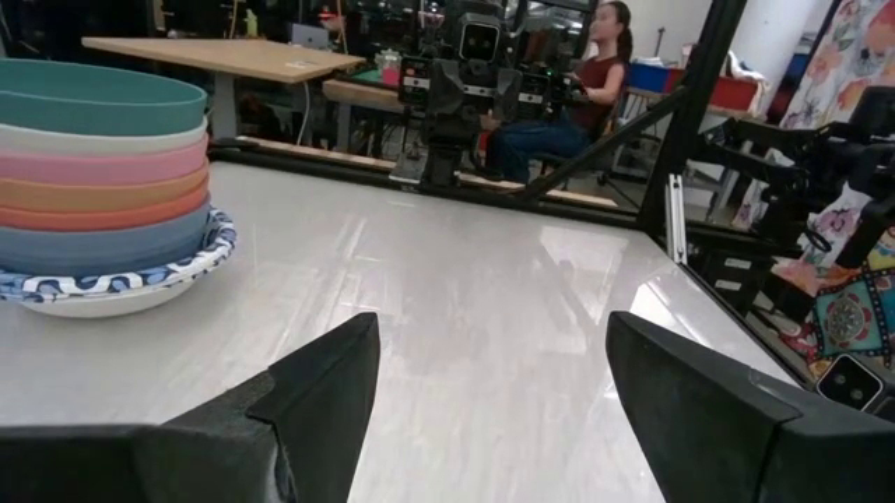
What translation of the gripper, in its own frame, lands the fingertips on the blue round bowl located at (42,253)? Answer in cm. It's 28.4 cm to the left, 4.5 cm down and 18.4 cm forward in the gripper's frame.
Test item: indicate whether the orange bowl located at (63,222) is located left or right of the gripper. Pretty sure it's left.
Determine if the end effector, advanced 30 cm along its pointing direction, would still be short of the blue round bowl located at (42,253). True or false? False.
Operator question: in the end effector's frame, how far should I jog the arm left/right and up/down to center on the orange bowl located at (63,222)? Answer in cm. The in-plane displacement from the gripper axis to the orange bowl located at (63,222) amounts to 26.7 cm to the left and 2.5 cm down.
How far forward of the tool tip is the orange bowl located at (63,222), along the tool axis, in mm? About 187 mm along the axis.
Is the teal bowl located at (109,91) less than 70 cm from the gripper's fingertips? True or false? True.
